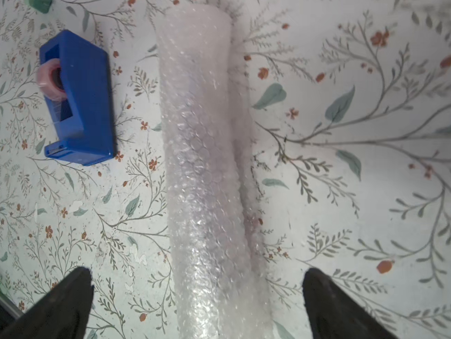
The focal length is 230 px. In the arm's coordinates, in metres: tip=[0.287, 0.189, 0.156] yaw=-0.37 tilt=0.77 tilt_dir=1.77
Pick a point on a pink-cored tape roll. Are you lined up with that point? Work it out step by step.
Pink-cored tape roll: pixel (49, 82)
Spot straight below the gripper: (269, 232)
Error right in the image: about -0.233 m
Error up in the image: about 0.154 m
Image right, in the arm's axes = (cos(yaw), sin(yaw)) = (cos(-0.37), sin(-0.37)) = (0.932, -0.362)
Image up, in the arm's axes = (-sin(yaw), cos(yaw)) = (0.362, 0.932)
Move = error right * image right + error up * image up = -0.233 * (0.932, -0.362) + 0.154 * (0.362, 0.932) = (-0.161, 0.228) m
Target = tip + move = (0.287, 0.189) + (-0.161, 0.228) = (0.126, 0.417) m
Distance to move = sqrt((-0.161)^2 + 0.228^2) = 0.279 m
Lined up (within 0.02 m)? 0.279 >= 0.02, so no
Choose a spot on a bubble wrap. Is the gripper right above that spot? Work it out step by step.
Bubble wrap: pixel (221, 315)
Spot straight below the gripper: (269, 232)
Error right in the image: about -0.028 m
Error up in the image: about -0.054 m
Image right, in the arm's axes = (cos(yaw), sin(yaw)) = (cos(-0.37), sin(-0.37)) = (0.932, -0.362)
Image up, in the arm's axes = (-sin(yaw), cos(yaw)) = (0.362, 0.932)
Move = error right * image right + error up * image up = -0.028 * (0.932, -0.362) + (-0.054) * (0.362, 0.932) = (-0.046, -0.040) m
Target = tip + move = (0.287, 0.189) + (-0.046, -0.040) = (0.241, 0.149) m
Distance to move = sqrt((-0.046)^2 + (-0.040)^2) = 0.061 m
Lined up (within 0.02 m)? 0.061 >= 0.02, so no
